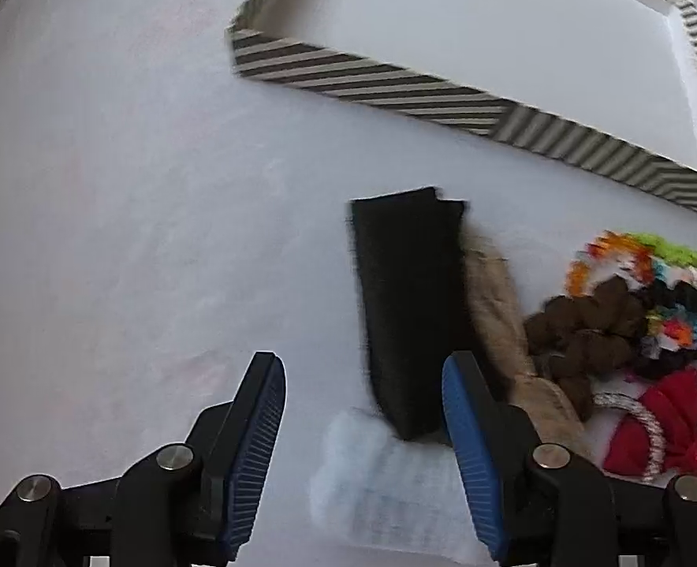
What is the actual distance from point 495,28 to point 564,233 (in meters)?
0.151

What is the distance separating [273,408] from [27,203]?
0.640 feet

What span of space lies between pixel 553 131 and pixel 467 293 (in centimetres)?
10.8

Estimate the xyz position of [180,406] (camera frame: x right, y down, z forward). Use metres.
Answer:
(-0.072, 0.053, 0.195)

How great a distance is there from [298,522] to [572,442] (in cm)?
11.4

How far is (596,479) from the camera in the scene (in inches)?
2.77

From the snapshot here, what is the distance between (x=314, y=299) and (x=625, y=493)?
0.528 feet

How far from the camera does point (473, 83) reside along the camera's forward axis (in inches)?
10.39

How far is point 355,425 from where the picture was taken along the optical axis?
0.170m

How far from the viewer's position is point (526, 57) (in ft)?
0.910

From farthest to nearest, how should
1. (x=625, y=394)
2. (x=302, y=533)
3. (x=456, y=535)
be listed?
(x=625, y=394) > (x=302, y=533) > (x=456, y=535)

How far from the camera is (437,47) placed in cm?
27.0

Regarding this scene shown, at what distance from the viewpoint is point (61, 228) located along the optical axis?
211 millimetres

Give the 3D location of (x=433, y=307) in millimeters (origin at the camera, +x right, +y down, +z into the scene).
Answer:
(32, 9, 182)

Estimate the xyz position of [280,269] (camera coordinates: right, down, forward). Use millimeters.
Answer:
(-31, -6, 218)

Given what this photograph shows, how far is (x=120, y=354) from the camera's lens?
19.8 centimetres

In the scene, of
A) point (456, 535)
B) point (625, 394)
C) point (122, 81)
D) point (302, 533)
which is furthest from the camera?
point (122, 81)

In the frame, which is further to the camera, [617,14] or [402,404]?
[617,14]

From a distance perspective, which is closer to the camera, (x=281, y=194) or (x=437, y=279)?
(x=437, y=279)

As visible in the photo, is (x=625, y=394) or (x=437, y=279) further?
(x=625, y=394)

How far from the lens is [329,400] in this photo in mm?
203

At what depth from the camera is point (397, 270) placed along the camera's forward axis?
18.9 cm

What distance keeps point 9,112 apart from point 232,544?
0.280 metres
